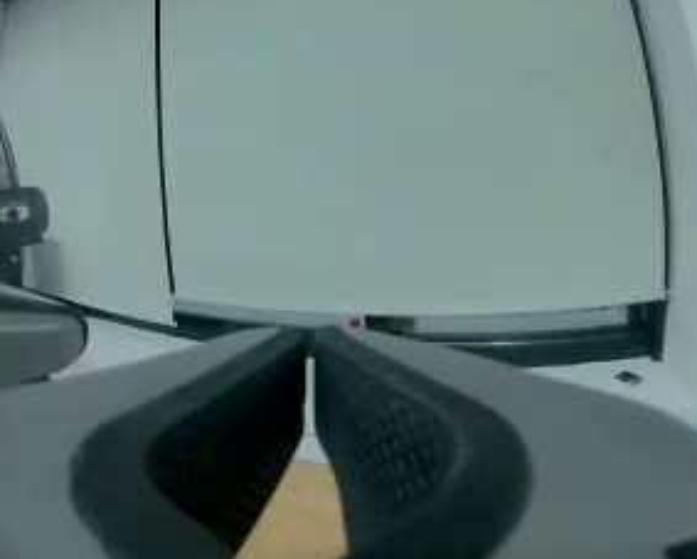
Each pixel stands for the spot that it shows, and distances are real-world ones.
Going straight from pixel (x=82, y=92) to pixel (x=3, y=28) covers 134 cm.
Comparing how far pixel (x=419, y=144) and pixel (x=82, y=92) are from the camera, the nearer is pixel (x=419, y=144).
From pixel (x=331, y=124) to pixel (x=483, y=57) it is 53 cm.
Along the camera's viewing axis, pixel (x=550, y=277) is 110 cm out.
